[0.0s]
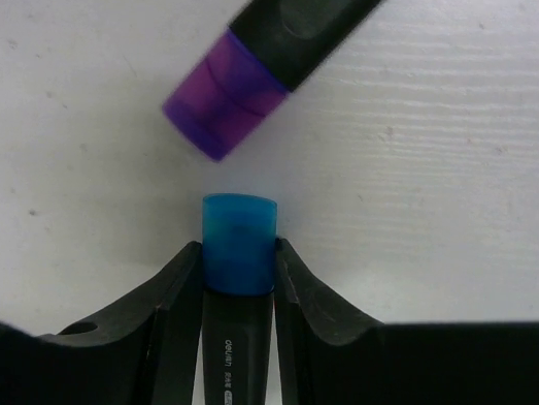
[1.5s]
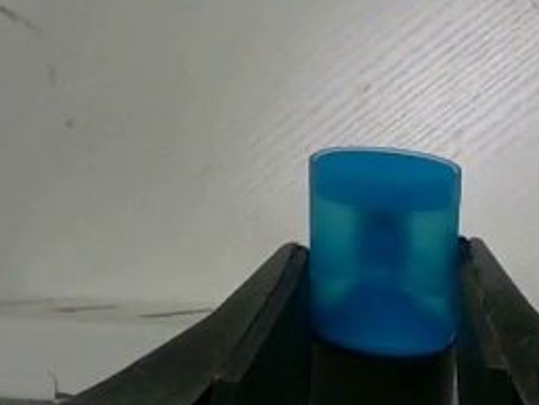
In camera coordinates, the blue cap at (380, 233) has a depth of 5.2 in.
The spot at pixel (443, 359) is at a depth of 5.5 in.
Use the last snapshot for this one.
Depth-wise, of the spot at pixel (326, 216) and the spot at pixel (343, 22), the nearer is the spot at pixel (326, 216).
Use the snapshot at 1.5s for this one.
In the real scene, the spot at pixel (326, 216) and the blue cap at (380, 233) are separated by 0.4 in, point to point.
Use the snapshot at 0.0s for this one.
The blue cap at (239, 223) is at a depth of 5.1 in.
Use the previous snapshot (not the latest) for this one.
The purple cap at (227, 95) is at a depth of 4.6 in.
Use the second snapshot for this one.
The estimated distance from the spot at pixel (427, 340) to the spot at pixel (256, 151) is 7.6 in.
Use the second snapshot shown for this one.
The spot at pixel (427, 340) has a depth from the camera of 5.4 in.
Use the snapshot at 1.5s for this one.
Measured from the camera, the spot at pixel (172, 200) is 12.9 in away.
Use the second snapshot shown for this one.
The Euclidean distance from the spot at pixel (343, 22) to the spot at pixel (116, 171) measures 4.1 in.
